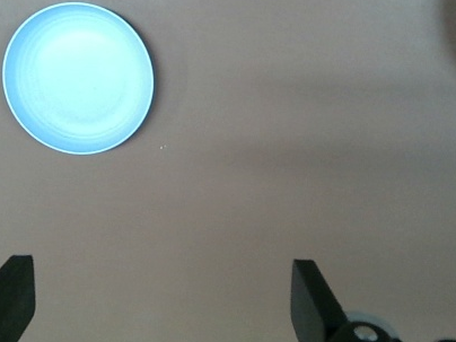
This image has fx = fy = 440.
### What's the blue plate's width?
A: 0.198 metres B: 0.094 metres C: 0.419 metres
A

### Estimate the camera's range to the blue plate.
A: 3.542 metres B: 1.069 metres C: 1.946 metres D: 0.587 metres
D

